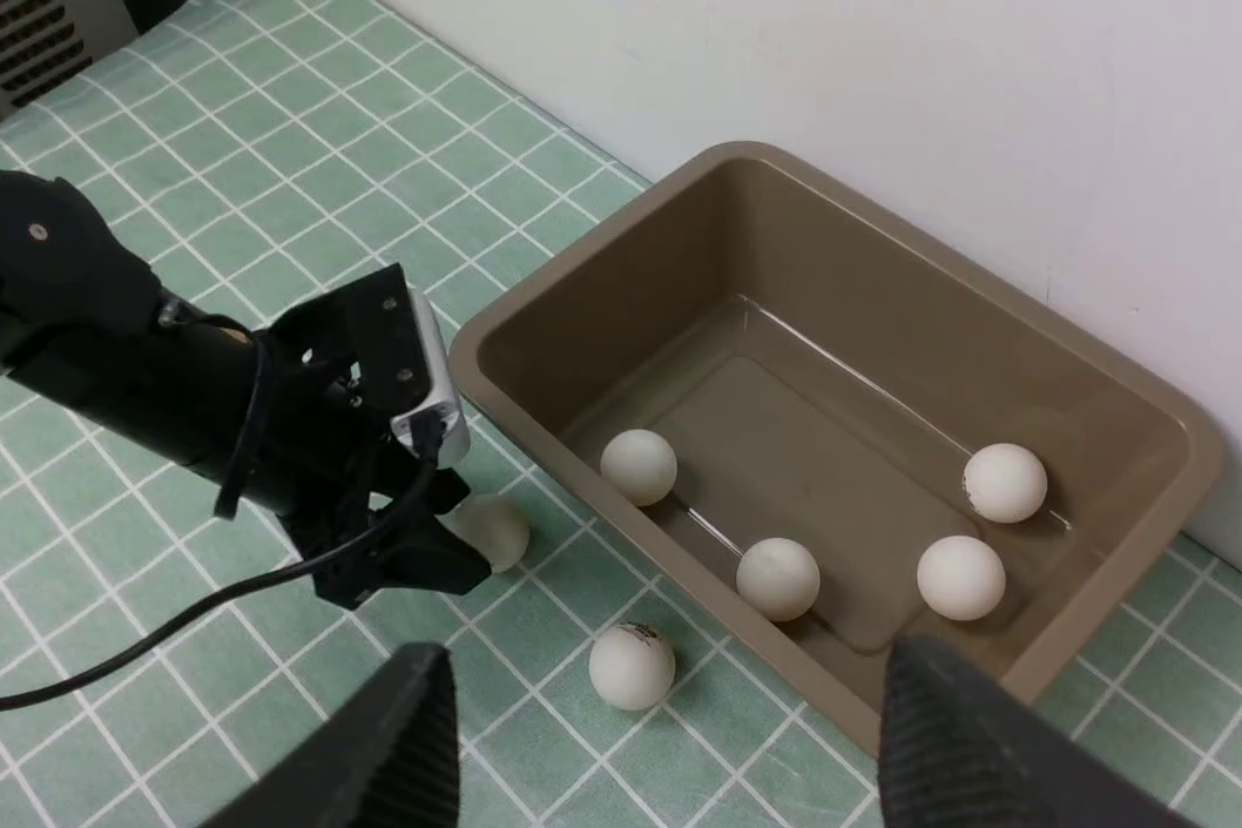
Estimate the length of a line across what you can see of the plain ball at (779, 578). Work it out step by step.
Physical span ≈ 3.9 cm
Opposite edges: (749, 548), (808, 607)
Span in the image = √((808 − 749)² + (607 − 548)²) = 83 px
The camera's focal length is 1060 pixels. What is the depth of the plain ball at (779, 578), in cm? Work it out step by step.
Depth = focal length × physical span / span in the image = 1060 × 3.9 / 83 = 49.8 cm
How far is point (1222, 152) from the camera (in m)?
0.410
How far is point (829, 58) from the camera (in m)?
0.528
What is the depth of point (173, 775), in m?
0.490
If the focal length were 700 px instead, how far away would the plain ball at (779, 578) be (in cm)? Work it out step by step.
Depth = focal length × physical span / span in the image = 700 × 3.9 / 83 = 32.9 cm
